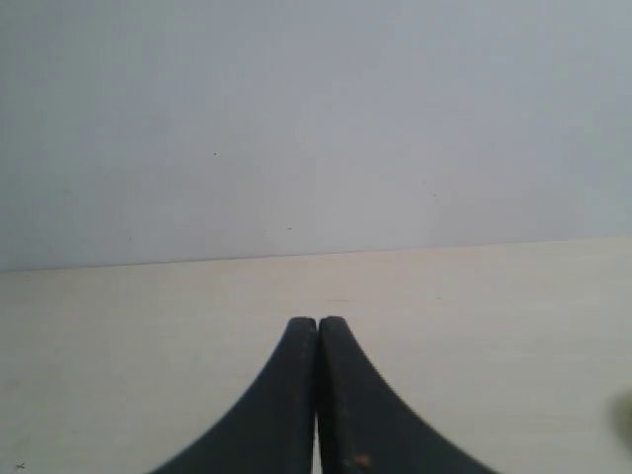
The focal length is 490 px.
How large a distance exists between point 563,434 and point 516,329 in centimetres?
14.4

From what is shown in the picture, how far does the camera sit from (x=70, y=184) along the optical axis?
0.716 meters

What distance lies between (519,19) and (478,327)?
14.20 inches

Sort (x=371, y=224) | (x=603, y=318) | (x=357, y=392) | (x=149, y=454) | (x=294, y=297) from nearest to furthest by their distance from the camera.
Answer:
(x=357, y=392) < (x=149, y=454) < (x=603, y=318) < (x=294, y=297) < (x=371, y=224)

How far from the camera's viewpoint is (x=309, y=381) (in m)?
0.088

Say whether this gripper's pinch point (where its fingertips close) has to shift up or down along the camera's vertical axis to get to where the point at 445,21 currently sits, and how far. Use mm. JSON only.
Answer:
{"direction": "up", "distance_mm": 268}

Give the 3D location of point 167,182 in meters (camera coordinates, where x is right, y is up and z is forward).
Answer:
(-0.212, 0.052, 0.703)

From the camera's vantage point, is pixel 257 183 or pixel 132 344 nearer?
pixel 132 344

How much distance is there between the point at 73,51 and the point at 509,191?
605mm

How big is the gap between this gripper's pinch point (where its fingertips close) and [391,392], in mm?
40

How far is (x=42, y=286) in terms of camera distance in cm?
71.9

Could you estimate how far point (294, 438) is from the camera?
2.68 inches

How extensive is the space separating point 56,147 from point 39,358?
0.301 m

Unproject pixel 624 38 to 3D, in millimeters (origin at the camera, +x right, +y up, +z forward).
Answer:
(365, 213, 578)

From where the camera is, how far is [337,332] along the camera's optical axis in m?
0.106

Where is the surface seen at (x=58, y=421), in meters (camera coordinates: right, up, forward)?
(-0.235, -0.186, 0.451)

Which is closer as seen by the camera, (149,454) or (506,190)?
(149,454)

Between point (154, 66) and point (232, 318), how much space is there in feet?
1.108

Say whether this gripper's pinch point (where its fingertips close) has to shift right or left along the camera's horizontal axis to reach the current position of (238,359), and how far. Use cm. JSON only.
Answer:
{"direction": "left", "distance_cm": 8.2}

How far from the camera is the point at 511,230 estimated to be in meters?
0.696

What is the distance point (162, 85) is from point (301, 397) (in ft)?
2.066

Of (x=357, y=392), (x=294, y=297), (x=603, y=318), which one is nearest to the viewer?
(x=357, y=392)

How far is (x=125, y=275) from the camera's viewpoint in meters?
0.732

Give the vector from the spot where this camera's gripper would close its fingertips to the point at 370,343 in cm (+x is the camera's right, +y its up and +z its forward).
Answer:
(5.8, -9.9, 39.7)

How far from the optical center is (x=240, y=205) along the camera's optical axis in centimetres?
71.0

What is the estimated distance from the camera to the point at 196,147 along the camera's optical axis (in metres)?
0.676
